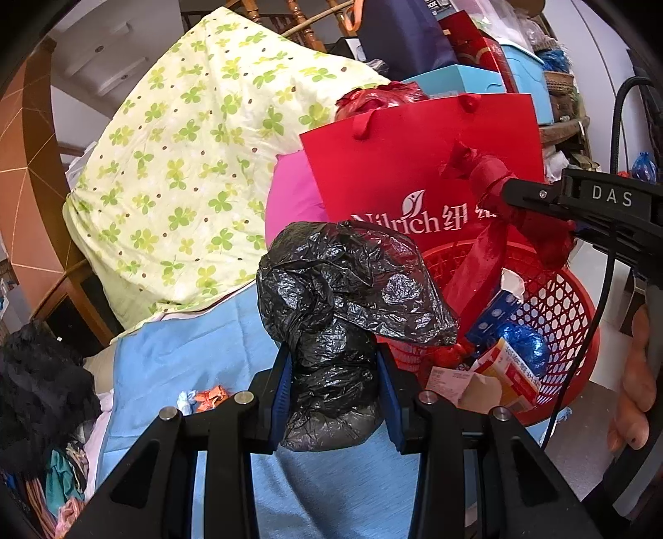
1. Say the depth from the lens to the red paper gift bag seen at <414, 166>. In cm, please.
About 28.8 cm
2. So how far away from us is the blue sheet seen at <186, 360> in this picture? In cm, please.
About 56.6 cm
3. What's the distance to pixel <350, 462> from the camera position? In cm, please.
About 24.2 cm
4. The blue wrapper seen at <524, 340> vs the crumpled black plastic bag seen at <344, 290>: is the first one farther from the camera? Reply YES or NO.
YES
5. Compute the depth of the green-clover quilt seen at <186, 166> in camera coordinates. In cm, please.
About 88.9 cm
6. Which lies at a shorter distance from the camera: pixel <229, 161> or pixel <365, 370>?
Pixel <365, 370>
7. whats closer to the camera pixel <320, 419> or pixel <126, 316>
Pixel <320, 419>
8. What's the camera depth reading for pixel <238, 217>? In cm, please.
About 100.1 cm
